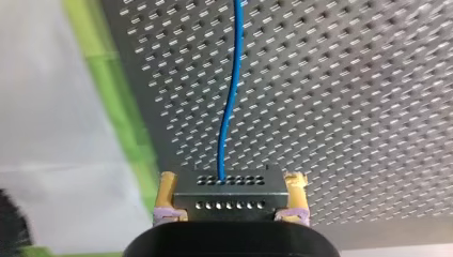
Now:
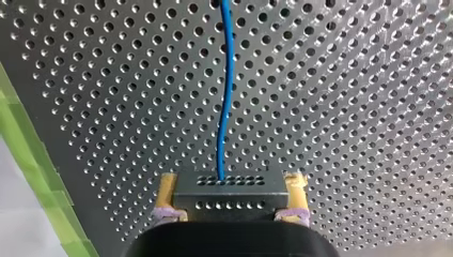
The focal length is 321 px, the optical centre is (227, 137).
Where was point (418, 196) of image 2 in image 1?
out of view
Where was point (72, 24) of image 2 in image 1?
out of view
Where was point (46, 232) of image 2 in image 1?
[129, 186]
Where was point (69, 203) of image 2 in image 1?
[152, 158]
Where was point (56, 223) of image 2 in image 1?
[139, 177]
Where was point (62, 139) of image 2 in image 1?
[151, 96]
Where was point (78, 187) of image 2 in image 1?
[162, 143]
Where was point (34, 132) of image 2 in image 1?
[126, 88]
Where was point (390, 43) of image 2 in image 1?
out of view
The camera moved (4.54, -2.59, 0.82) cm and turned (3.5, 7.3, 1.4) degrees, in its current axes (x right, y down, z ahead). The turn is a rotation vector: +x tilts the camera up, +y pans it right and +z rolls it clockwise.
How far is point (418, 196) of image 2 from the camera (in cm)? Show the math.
Match in image 1: out of view, so can't triangulate
Depth ~ 40.4 cm
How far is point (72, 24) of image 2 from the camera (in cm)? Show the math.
Match in image 1: out of view, so can't triangulate
Depth ~ 29.7 cm
